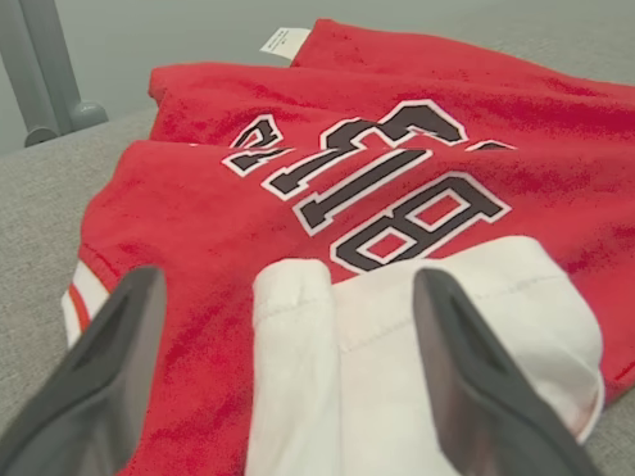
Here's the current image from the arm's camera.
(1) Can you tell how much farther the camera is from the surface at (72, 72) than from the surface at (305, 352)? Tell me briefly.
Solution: I'd say 50.1 centimetres.
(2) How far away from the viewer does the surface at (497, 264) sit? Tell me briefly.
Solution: About 19.0 centimetres.
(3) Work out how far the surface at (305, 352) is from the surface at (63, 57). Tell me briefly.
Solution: Looks like 60.1 centimetres.
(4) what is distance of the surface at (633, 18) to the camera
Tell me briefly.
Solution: That's 50.1 centimetres.
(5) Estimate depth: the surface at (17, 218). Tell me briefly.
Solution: It's about 29.0 centimetres away.
